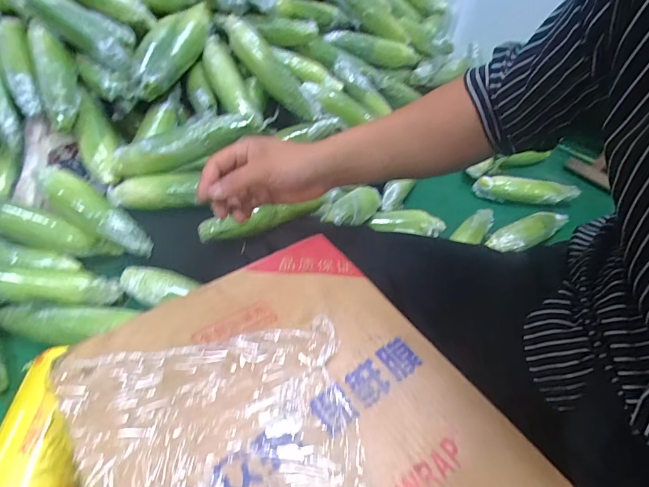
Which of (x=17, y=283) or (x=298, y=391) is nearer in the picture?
(x=298, y=391)

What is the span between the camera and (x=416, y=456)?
0.985ft

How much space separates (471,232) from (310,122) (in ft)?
1.241

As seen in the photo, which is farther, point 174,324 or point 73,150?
point 73,150

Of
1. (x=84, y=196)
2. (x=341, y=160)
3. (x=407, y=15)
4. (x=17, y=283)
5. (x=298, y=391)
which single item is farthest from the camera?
(x=407, y=15)

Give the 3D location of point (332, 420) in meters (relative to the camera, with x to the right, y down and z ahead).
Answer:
(0.006, 0.144, 0.315)

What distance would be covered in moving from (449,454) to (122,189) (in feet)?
1.888

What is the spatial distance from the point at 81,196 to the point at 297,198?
15.47 inches

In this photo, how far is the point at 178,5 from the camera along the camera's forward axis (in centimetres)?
77.4

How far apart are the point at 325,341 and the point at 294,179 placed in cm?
16.4

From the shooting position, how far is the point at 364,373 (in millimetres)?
345

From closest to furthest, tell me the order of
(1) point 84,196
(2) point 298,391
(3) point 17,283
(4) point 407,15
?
1. (2) point 298,391
2. (3) point 17,283
3. (1) point 84,196
4. (4) point 407,15

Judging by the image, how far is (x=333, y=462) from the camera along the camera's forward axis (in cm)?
29.3

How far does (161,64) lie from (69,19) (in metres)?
0.164

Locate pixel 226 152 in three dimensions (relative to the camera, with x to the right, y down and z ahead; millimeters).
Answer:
(-99, -93, 391)

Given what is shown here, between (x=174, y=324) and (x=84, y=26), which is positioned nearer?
(x=174, y=324)

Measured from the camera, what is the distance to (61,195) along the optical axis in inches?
23.29

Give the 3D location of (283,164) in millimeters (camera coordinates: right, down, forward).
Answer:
(-42, -79, 388)

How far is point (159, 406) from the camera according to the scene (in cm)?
30.5

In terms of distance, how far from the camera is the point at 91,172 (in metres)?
0.662

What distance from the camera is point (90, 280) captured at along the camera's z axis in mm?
561

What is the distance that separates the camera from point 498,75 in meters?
0.383

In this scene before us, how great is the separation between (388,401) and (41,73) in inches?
28.62
